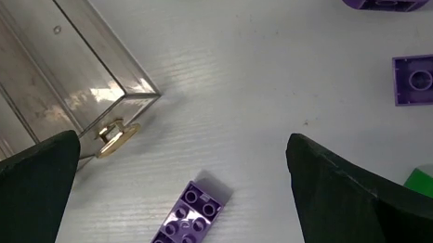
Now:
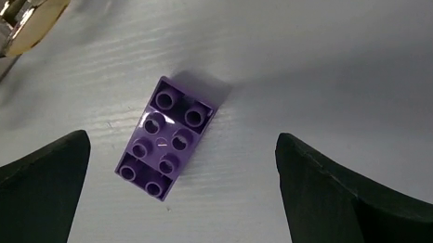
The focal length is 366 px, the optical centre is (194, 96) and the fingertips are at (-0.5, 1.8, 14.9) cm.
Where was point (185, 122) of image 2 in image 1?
[202, 212]
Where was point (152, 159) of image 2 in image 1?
[177, 237]
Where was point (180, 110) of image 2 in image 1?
[200, 204]
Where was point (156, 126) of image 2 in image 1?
[182, 214]
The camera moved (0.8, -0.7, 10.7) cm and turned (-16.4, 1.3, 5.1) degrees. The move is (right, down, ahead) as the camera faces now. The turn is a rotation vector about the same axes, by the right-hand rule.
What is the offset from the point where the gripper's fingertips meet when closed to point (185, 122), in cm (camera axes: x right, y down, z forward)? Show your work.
Match in image 1: (202, 212)
Lens distortion: small
Corrected for the turn = (202, 212) rotated by (16.4, -1.3, -5.1) degrees = (199, 103)
Disparity in y = 103 - 122 = -19 px
Pixels from centre = 103 - 96 = 7 px
Depth = (focal length * move down - pixels from centre * move ahead) / disparity = (366 * (-0.7) - 7 * 10.7) / (-19) = (-256.2 - 74.9) / (-19) = -331.1 / (-19) = 17.4 cm
Right of the camera = (x - centre x) * depth / focal length = (185 - 194) * 17.4 / 366 = -0.4 cm
Down from the camera = (y - centre y) * depth / focal length = (122 - 96) * 17.4 / 366 = 1.2 cm
From the fingertips = (right, down, depth) - fingertips = (-0.4, 1.2, 17.4) - (-0.5, 1.8, 14.9) = (0.1, -0.6, 2.5) cm
Is that point where the fingertips would close? no
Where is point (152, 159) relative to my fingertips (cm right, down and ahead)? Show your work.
Match in image 1: (177, 237)
Lens distortion: small
Corrected for the turn = (177, 237) rotated by (16.4, -1.3, -5.1) degrees = (177, 127)
Disparity in y = 127 - 159 = -32 px
Pixels from centre = 127 - 96 = 31 px
Depth = (focal length * move down - pixels from centre * move ahead) / disparity = (366 * (-0.7) - 31 * 10.7) / (-32) = (-256.2 - 331.7) / (-32) = -587.9 / (-32) = 18.4 cm
Right of the camera = (x - centre x) * depth / focal length = (152 - 194) * 18.4 / 366 = -2.1 cm
Down from the camera = (y - centre y) * depth / focal length = (159 - 96) * 18.4 / 366 = 3.2 cm
From the fingertips = (right, down, depth) - fingertips = (-2.1, 3.2, 18.4) - (-0.5, 1.8, 14.9) = (-1.6, 1.4, 3.5) cm
Is that point where the fingertips would close? no
